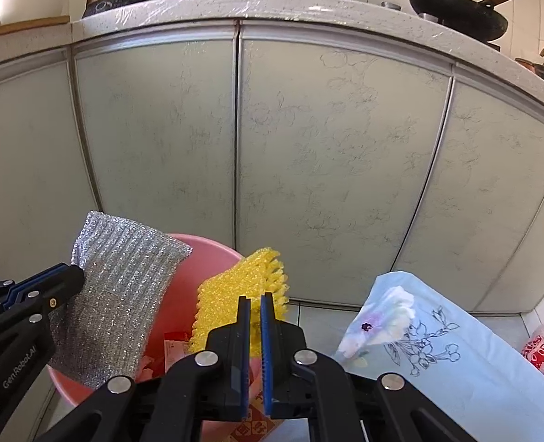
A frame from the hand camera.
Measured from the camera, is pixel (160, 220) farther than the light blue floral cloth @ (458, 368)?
yes

